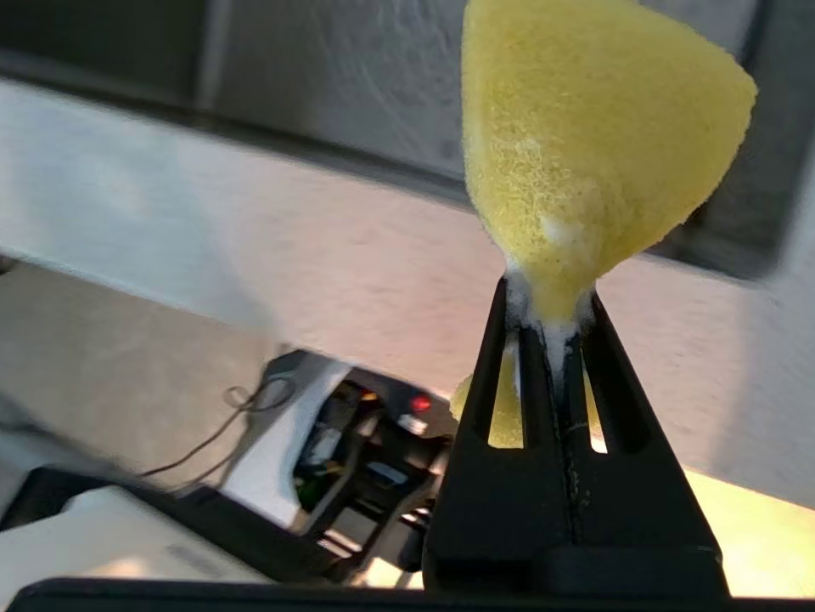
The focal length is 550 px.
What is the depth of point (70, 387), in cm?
143.5
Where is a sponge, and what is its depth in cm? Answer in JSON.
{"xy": [599, 145], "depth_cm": 9.3}
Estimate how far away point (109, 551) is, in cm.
32.8
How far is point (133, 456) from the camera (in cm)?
142.1
